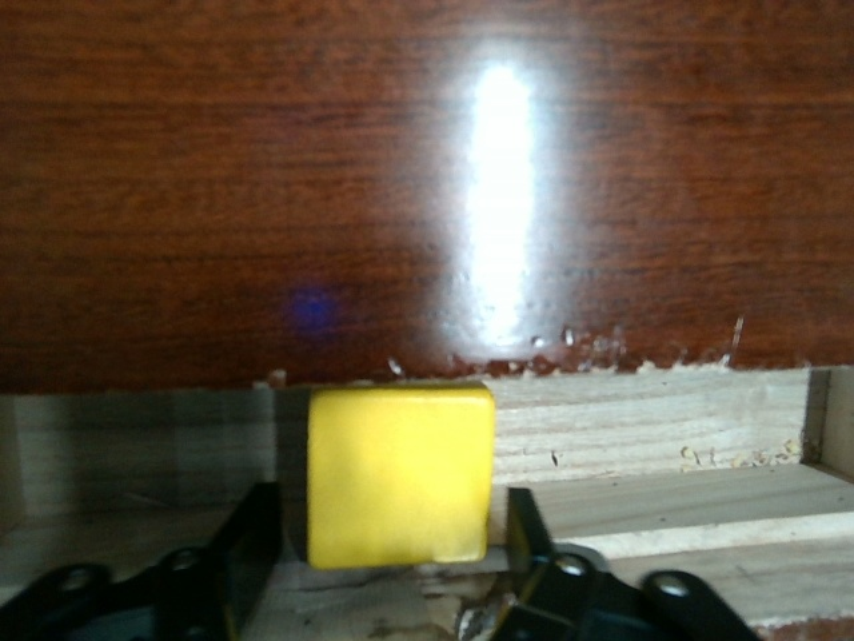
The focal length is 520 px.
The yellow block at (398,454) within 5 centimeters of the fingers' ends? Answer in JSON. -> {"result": true}
